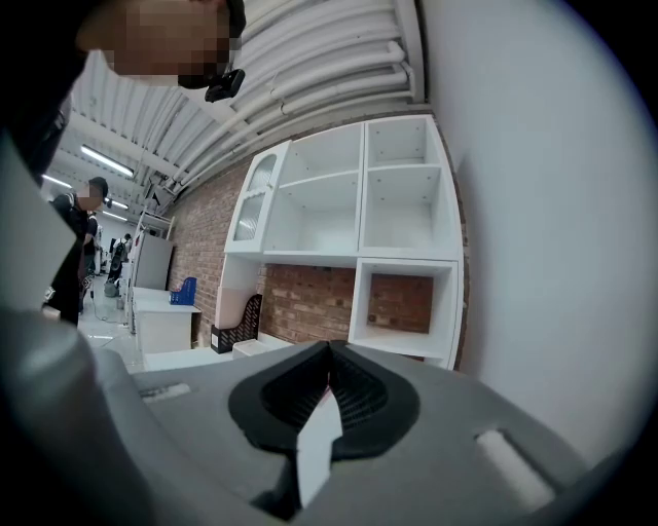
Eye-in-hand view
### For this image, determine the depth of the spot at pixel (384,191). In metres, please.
0.610

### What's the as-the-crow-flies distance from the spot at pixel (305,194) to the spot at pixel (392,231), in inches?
17.5

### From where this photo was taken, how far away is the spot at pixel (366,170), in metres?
0.511

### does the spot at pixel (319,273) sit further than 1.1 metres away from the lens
no

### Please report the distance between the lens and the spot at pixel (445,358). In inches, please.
12.2

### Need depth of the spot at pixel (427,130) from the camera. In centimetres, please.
48.9

